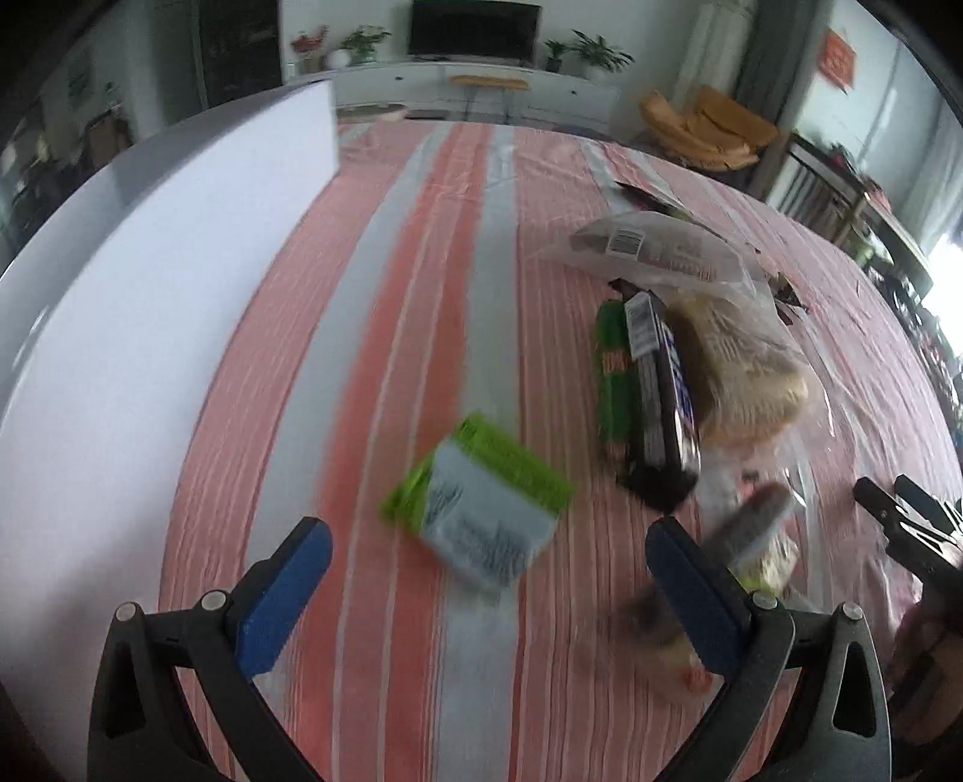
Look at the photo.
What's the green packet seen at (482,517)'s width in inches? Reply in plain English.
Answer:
The width across the green packet seen at (482,517) works out to 2.3 in.
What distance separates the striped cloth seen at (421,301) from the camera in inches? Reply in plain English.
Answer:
The striped cloth seen at (421,301) has a depth from the camera of 8.2 in.
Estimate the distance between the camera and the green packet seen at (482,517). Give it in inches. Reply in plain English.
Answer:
The camera is separated from the green packet seen at (482,517) by 5.4 in.
